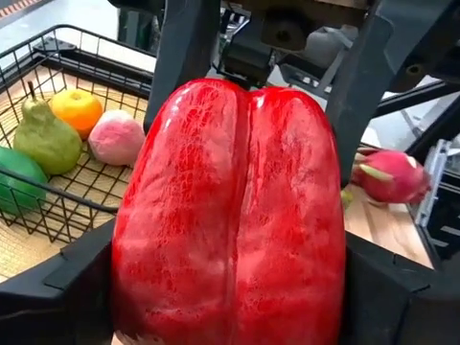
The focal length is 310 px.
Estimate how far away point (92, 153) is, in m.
0.424
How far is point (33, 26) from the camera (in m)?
2.370
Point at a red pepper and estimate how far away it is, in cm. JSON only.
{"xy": [228, 267], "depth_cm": 7.3}
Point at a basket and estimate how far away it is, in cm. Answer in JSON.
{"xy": [60, 60], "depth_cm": 57.4}
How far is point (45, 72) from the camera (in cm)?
55.5
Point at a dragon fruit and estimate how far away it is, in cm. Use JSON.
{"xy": [393, 177], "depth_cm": 48.7}
